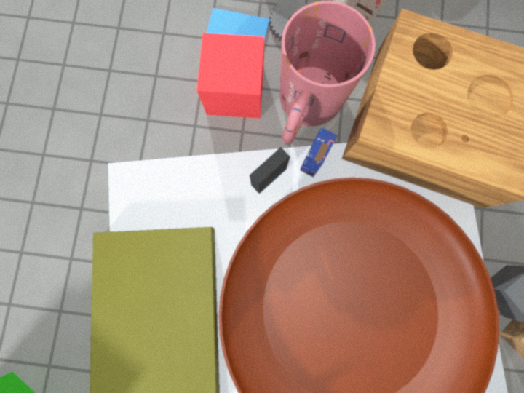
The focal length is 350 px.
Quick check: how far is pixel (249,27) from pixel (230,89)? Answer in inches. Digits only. 4
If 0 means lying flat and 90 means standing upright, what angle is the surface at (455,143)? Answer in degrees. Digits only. 0
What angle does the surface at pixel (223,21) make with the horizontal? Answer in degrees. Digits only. 0
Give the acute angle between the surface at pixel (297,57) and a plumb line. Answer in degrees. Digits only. 2
